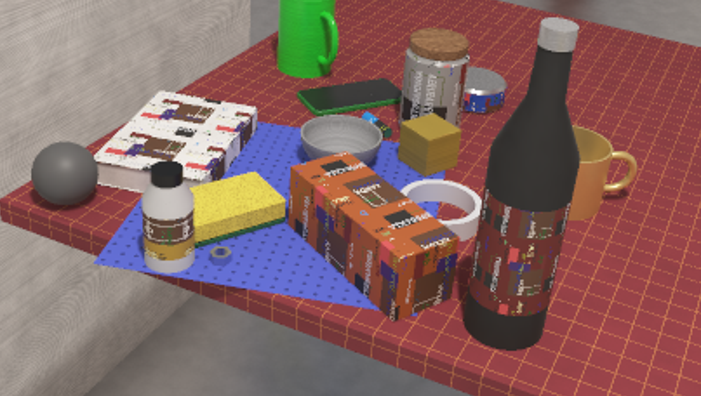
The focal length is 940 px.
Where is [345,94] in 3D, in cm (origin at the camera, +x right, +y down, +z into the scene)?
(-0.6, -14.0, 126.8)

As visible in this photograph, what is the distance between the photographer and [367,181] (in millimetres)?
950

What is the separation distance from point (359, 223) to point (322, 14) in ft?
1.567

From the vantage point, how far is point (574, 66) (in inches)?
56.25

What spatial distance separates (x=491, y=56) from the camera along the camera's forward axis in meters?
1.440

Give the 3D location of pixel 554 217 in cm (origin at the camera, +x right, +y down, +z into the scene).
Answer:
(17.1, 1.7, 78.4)

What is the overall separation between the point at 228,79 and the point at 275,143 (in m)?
0.192

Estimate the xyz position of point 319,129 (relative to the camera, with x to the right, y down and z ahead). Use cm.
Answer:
(-3.7, -8.3, 113.7)

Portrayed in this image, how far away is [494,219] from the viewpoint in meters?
0.797

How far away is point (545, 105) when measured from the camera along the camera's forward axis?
749mm

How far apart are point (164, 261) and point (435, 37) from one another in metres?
0.453

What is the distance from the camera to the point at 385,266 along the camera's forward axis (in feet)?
2.837

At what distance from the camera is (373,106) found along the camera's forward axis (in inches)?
49.43

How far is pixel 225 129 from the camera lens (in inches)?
43.85

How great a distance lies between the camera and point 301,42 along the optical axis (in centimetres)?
129.6
